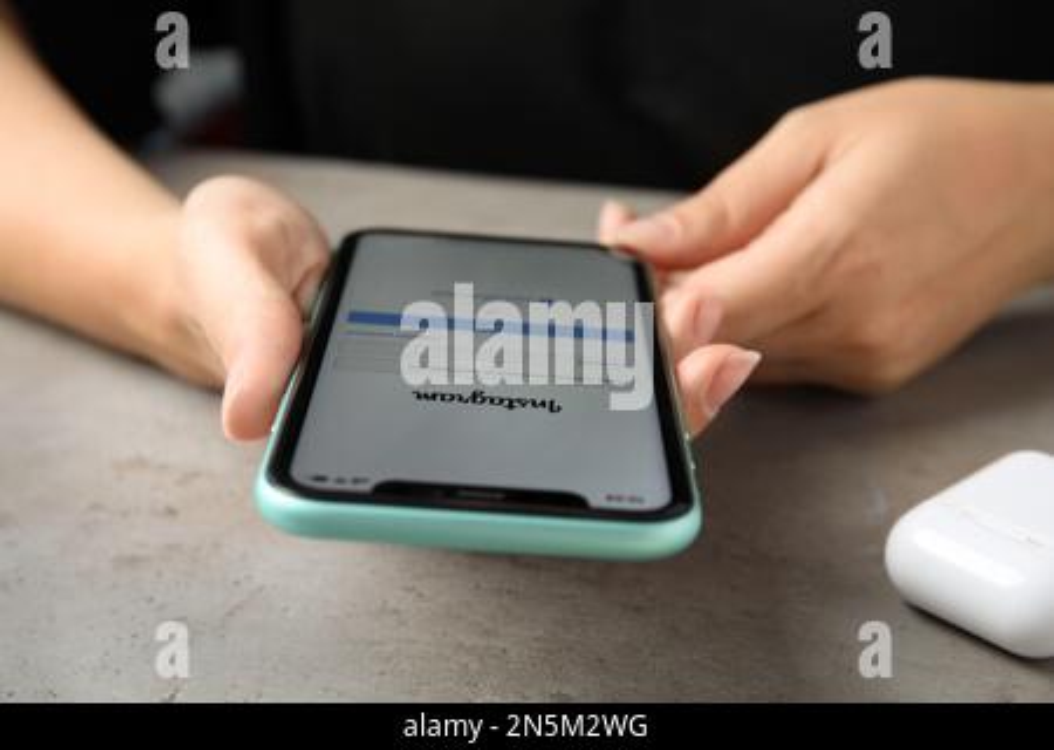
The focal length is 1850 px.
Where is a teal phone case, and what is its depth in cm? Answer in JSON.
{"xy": [471, 523], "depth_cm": 32.3}
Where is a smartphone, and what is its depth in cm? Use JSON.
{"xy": [486, 404], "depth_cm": 35.7}
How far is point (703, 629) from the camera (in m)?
0.363
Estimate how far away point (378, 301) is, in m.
0.394
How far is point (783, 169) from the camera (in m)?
0.440
